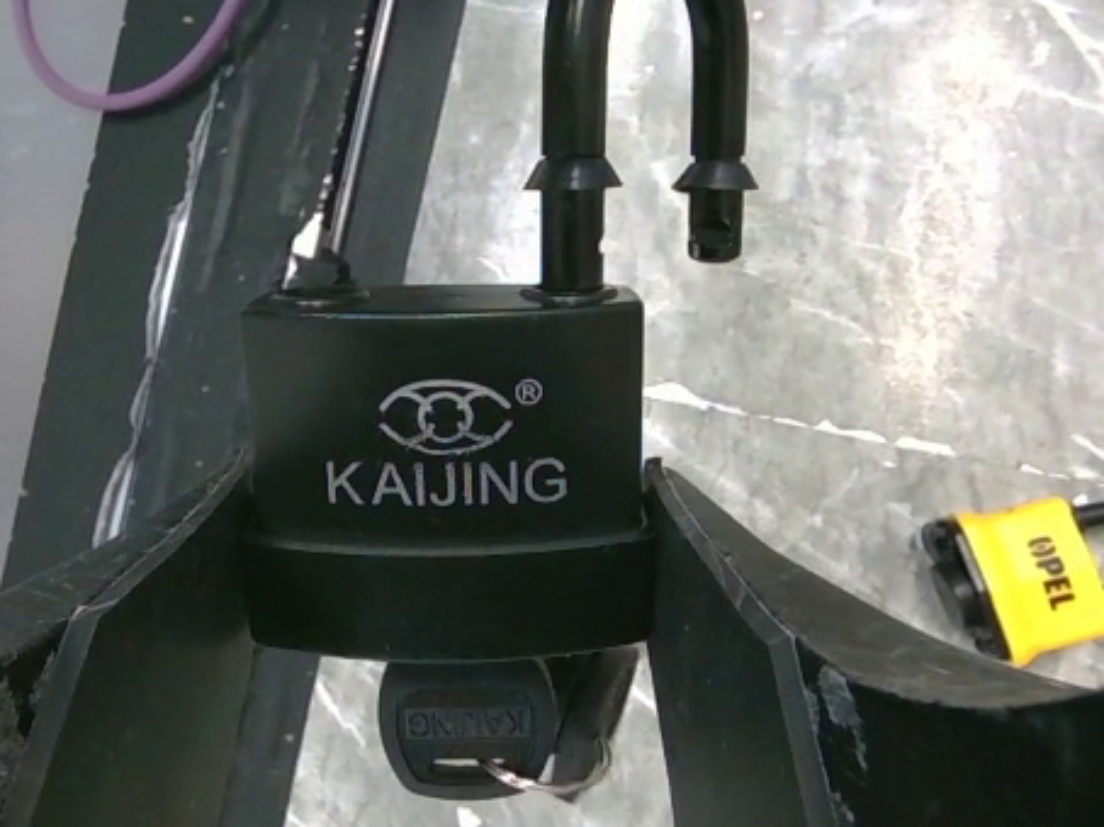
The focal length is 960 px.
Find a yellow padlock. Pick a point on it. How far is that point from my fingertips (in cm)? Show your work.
Where the fingertips would meet: pixel (450, 490), depth ~ 14.9 cm
Yellow padlock: pixel (1015, 572), depth ~ 29.4 cm
Forward = object depth - fingertip depth = 29.4 - 14.9 = 14.5 cm
Right of the fingertips ~ 17.0 cm
Down from the fingertips ~ 4.4 cm
Distance = sqrt(forward**2 + right**2 + down**2) = sqrt(14.5**2 + 17.0**2 + 4.4**2) = 22.8 cm
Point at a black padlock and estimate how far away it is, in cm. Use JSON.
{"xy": [448, 499], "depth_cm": 12.2}
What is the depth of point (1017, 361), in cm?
32.6
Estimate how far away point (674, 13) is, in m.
0.370
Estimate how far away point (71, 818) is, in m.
0.081
